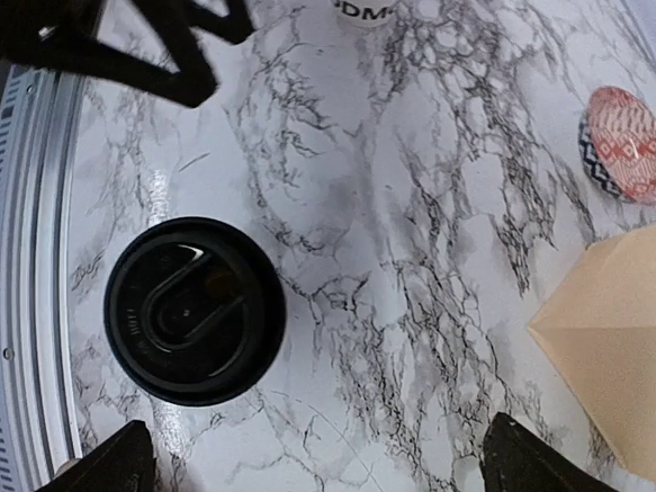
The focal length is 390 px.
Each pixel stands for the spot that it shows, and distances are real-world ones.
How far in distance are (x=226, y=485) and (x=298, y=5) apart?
0.440m

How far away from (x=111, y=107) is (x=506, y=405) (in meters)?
0.437

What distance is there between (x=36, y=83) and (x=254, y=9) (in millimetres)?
252

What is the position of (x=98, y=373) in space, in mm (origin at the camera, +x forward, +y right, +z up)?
(266, -186, -103)

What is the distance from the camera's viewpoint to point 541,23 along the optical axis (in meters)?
0.356

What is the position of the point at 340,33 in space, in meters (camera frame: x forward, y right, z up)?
(0.334, 0.013, 0.203)

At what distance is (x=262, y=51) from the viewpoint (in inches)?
12.85

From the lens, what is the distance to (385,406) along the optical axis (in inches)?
10.79

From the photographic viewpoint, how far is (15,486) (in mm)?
239

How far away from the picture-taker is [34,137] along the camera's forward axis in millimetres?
303

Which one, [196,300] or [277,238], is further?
[277,238]

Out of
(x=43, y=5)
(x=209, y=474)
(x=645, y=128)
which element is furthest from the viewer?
(x=645, y=128)

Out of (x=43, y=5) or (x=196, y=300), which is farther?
(x=196, y=300)

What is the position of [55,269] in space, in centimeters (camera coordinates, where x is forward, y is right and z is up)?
(28.1, -23.7, -2.0)

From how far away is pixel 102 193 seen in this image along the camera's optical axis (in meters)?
0.294

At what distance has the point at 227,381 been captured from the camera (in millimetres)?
156

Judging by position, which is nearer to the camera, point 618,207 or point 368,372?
point 368,372

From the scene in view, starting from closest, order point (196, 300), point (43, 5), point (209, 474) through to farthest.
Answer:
point (43, 5), point (196, 300), point (209, 474)

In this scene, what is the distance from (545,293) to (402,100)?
0.208 m

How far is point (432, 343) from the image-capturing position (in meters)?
0.285

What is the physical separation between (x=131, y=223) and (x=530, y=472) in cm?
31.1

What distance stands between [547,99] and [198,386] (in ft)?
1.289

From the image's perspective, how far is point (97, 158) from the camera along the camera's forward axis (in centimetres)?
30.0
